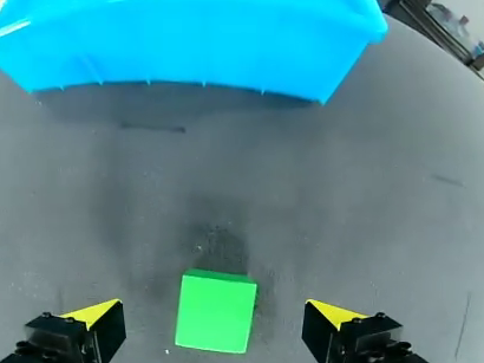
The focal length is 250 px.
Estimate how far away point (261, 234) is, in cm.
11.7
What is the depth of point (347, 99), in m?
0.127
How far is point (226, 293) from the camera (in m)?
0.087
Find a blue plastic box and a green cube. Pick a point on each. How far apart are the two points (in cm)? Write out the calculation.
Blue plastic box: at (274, 17), depth: about 7.3 cm
Green cube: at (216, 304), depth: about 8.6 cm
Gap in the image plane: about 11.2 cm
Depth gap = 8.6 - 7.3 = 1.3 cm
Straight-line distance = sqrt(gap in the image plane^2 + depth gap^2) = sqrt(11.2^2 + 1.3^2) = 11.3 cm
